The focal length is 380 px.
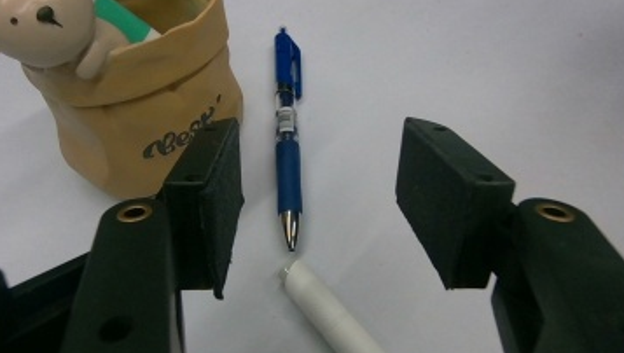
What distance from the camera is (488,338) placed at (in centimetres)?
14.7

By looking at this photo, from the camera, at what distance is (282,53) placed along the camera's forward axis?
0.22 m

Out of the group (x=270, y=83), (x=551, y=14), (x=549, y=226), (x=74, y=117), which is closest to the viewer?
(x=549, y=226)

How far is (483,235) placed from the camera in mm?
81

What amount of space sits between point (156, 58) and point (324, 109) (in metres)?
0.10

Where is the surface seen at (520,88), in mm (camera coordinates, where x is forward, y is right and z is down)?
(224, 121, -51)

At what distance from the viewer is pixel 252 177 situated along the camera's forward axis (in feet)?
0.60

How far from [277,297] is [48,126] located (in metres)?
0.16

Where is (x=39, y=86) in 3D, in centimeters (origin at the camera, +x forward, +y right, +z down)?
(12.4, -9.3, -3.1)

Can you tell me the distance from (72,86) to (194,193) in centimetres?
7.7

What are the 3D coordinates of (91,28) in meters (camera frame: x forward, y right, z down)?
(0.106, -0.065, -0.043)

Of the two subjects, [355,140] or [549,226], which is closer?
[549,226]

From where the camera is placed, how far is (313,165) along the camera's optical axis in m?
0.19

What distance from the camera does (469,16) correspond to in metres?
0.26

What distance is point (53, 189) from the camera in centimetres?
17.7

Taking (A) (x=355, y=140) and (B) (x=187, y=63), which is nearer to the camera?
(B) (x=187, y=63)

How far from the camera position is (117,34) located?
119 millimetres

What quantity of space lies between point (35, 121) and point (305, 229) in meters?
0.16

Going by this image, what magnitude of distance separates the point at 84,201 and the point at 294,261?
10.5 centimetres

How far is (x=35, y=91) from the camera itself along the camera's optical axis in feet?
0.70

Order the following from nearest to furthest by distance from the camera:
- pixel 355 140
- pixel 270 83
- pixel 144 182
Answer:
pixel 144 182 < pixel 355 140 < pixel 270 83

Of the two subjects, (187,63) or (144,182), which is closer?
(187,63)

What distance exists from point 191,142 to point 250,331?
85mm
